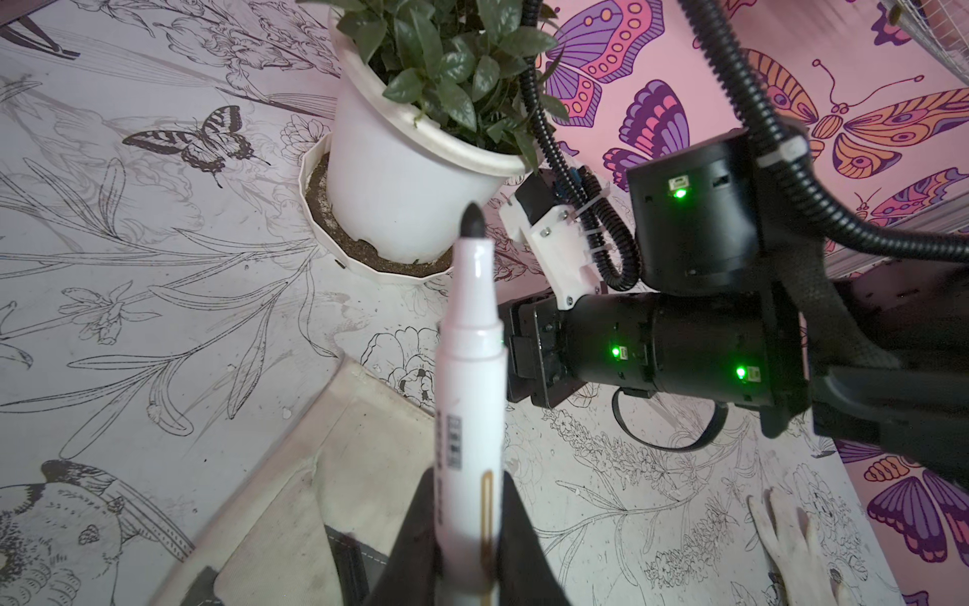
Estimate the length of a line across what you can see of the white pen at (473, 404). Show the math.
Physical span ~ 1.2 cm
Edge pixels: (436, 404), (506, 405)
Span in pixels = sqrt((506 - 436)**2 + (405 - 404)**2) = 70 px
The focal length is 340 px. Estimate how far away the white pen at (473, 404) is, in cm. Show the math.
Distance from the camera = focal length * physical span / span in pixels = 340 * 1.2 / 70 = 5.8 cm
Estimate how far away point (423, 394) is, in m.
0.272
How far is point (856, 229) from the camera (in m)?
0.130
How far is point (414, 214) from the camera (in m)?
0.255
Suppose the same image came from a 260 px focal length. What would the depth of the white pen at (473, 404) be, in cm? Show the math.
Distance from the camera = focal length * physical span / span in pixels = 260 * 1.2 / 70 = 4.5 cm
